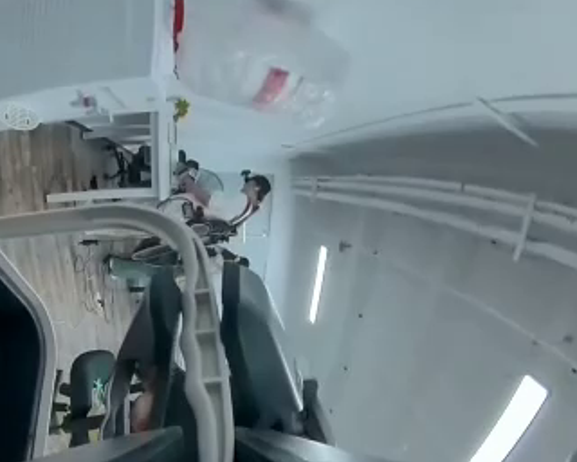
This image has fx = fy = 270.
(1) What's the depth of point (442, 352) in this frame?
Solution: That's 2.88 m.
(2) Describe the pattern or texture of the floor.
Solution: The floor has a brown wood-grain plank look.
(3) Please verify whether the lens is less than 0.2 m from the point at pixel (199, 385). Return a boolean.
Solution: true
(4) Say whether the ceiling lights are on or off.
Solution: switched on
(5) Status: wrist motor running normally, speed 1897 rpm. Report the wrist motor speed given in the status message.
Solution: 1897 rpm
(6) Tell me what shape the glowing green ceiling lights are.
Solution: The glowing ceiling lights are white, not green, and they are long, narrow bars.
